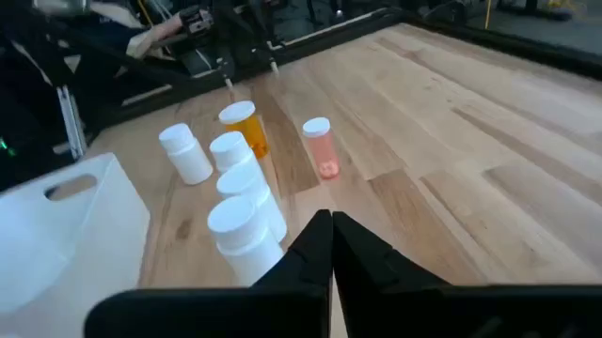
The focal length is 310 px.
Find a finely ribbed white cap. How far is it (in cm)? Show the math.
Position in the image: (229, 146)
Endpoints: (214, 157), (245, 141)
Size in pixels = √((245 - 214)² + (157 - 141)²) = 35 px
Physical size ≈ 3.4 cm
Depth = focal length · physical size / size in pixels = 310 · 3.4 / 35 = 30.1 cm
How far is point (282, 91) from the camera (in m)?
0.558
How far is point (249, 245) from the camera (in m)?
0.208
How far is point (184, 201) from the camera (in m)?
0.366
